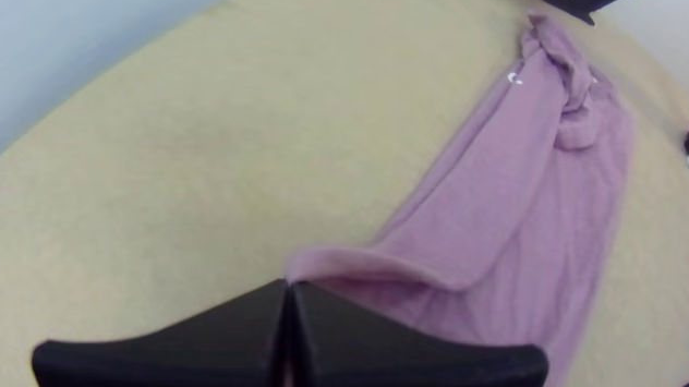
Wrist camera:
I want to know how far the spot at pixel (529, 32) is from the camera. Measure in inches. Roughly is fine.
Somewhere near 18 inches.

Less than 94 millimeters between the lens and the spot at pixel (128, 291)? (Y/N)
N

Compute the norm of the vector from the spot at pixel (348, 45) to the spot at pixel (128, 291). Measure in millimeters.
Straight line: 320 millimeters.

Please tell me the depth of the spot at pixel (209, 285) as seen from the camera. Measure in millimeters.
It's 239 millimeters away.

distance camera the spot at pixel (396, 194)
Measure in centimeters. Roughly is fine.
Close to 30 centimeters.

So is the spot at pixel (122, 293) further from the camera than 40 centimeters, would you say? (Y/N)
N

